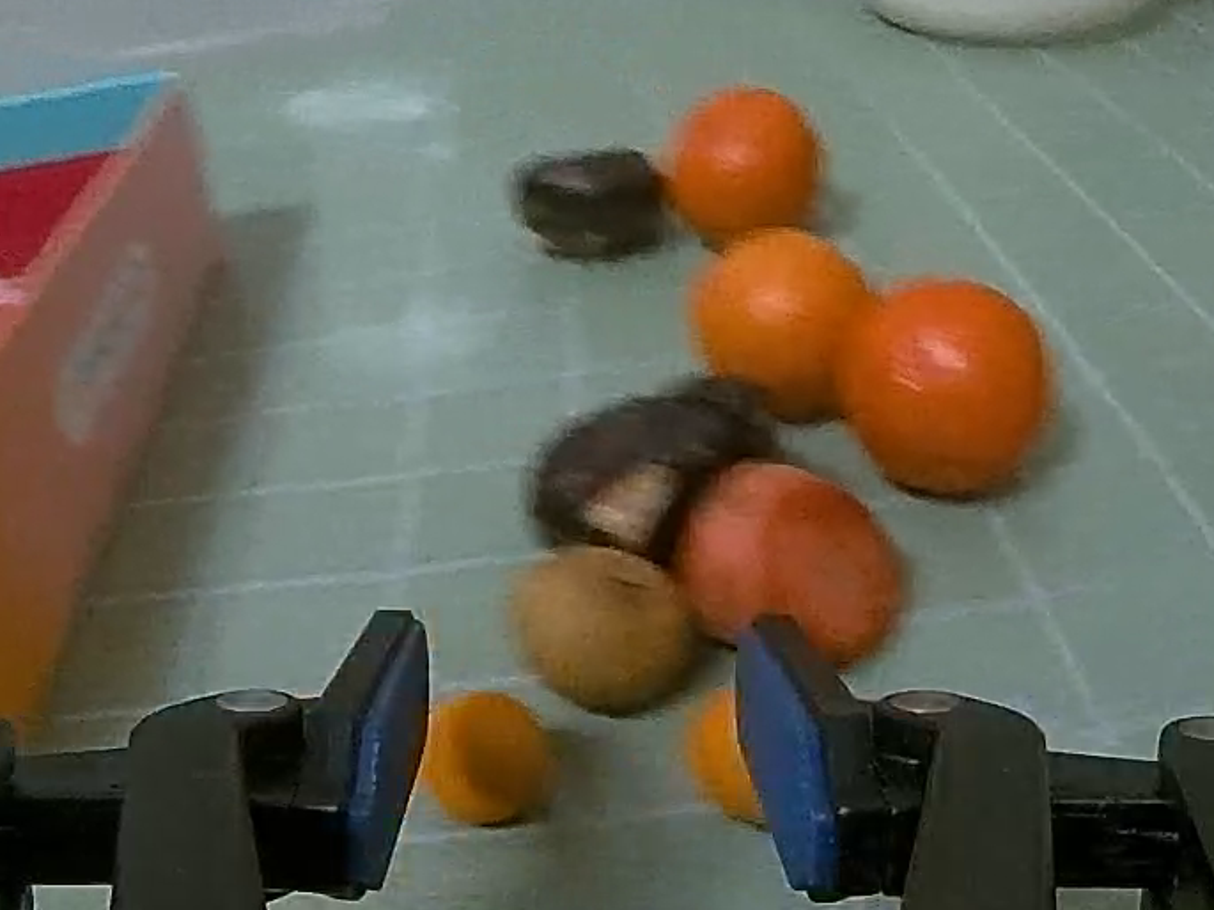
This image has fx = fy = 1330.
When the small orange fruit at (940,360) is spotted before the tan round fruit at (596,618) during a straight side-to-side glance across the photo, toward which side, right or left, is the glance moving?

left

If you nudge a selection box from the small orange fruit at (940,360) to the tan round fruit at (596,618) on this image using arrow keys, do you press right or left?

left

